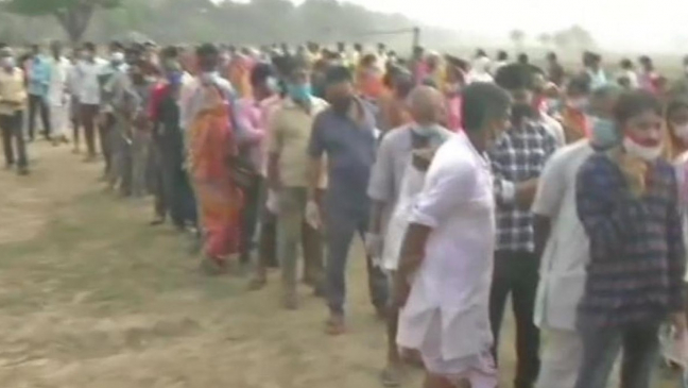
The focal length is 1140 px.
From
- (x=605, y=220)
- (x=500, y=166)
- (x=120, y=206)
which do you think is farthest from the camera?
(x=120, y=206)

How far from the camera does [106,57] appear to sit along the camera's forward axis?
17.6 metres

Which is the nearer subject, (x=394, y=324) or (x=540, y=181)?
(x=540, y=181)

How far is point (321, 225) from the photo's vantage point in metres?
7.30

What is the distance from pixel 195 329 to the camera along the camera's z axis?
7534 millimetres

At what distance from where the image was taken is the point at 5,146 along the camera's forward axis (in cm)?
1502

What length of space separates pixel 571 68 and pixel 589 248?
58.2ft

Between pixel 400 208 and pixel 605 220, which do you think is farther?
pixel 400 208

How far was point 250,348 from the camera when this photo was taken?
7.06 metres

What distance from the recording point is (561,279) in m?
4.55

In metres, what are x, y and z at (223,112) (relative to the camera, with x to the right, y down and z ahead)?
(-0.91, -0.61, 8.55)

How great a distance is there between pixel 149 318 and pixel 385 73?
465 cm

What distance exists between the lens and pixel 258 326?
24.7ft

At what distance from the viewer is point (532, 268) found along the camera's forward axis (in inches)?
215

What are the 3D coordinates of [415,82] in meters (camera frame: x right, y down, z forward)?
(0.51, -0.79, 8.07)

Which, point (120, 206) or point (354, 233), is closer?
point (354, 233)

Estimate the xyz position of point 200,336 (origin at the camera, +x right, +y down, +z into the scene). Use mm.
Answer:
(-931, 921, 7362)

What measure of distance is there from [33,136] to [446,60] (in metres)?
8.70

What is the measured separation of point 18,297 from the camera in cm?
849

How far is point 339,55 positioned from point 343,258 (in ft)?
32.6

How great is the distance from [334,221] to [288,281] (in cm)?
111

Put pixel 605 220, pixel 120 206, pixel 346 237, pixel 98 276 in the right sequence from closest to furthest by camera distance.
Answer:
pixel 605 220, pixel 346 237, pixel 98 276, pixel 120 206

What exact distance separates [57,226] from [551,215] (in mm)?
7572
